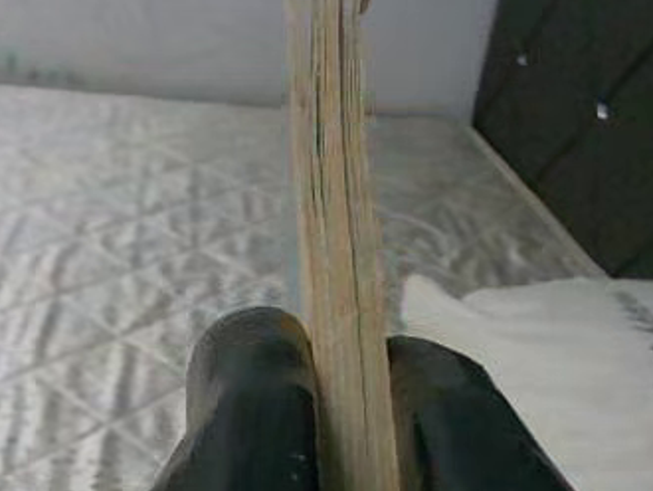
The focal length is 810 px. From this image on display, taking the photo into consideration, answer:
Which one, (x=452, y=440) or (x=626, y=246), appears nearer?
(x=452, y=440)

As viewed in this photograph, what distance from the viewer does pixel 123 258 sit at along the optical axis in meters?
0.89

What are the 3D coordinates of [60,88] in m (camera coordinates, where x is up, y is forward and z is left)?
(0.268, 1.379, 0.456)

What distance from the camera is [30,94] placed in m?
1.33

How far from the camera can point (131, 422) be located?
647 millimetres

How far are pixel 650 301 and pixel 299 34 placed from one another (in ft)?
1.88

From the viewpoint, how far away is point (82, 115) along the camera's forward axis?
4.161ft

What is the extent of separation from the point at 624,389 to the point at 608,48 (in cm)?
64.0

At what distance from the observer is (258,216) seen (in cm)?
103.1

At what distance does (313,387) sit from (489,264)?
0.94 meters

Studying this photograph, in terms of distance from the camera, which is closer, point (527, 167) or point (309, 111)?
point (309, 111)

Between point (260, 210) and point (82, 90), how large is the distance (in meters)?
0.52

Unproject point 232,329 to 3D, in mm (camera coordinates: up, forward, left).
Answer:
(-10, 94, 11)

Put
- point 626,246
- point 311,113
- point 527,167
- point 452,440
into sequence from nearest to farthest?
point 452,440
point 311,113
point 626,246
point 527,167

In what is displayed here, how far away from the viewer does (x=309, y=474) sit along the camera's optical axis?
0.07 m

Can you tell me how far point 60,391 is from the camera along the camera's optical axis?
668 millimetres

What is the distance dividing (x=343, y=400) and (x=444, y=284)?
2.873 ft

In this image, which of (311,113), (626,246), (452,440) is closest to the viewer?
(452,440)

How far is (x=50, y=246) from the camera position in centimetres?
88.4

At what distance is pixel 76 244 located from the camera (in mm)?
897

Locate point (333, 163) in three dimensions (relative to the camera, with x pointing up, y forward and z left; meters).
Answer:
(0.011, 0.110, -0.001)

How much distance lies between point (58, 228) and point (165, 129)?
37.9 centimetres
